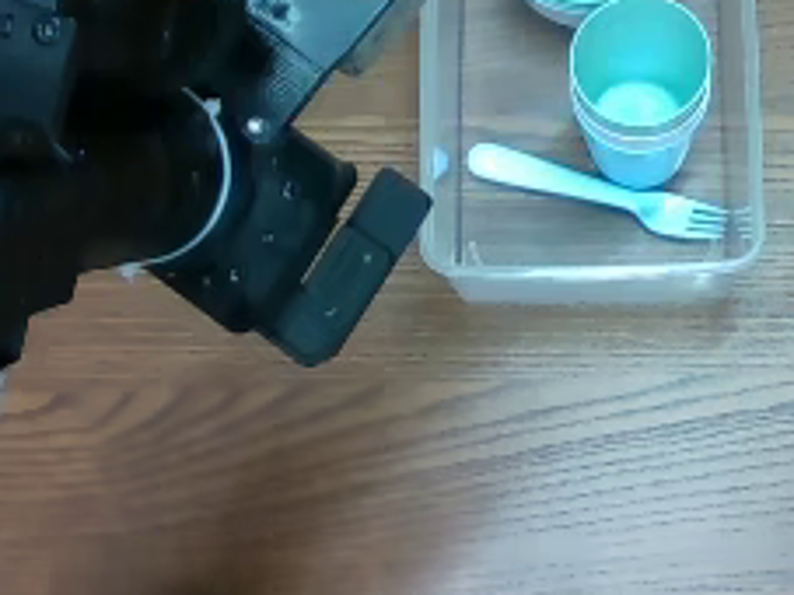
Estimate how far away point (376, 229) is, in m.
0.513
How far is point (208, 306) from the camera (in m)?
0.499
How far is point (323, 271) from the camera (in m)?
0.511
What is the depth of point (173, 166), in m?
0.445
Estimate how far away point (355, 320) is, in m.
0.511
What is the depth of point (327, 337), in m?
0.511
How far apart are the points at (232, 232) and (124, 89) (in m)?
0.063
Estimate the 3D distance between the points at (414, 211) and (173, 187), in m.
0.089
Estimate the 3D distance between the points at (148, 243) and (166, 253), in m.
0.021
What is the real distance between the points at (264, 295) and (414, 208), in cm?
5.4
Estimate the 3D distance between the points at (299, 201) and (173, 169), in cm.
5.4
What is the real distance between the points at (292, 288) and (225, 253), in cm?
2.6
